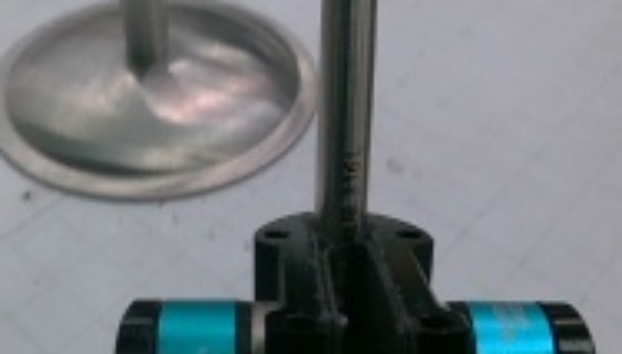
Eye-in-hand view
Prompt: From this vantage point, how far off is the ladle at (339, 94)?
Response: About 0.093 metres.

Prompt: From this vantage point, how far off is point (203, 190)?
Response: About 0.281 metres.

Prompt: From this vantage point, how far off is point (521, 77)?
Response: About 0.350 metres.

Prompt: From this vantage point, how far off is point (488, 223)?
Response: About 0.279 metres.

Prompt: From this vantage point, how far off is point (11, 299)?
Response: About 0.239 metres.

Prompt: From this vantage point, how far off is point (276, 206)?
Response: About 0.279 metres.

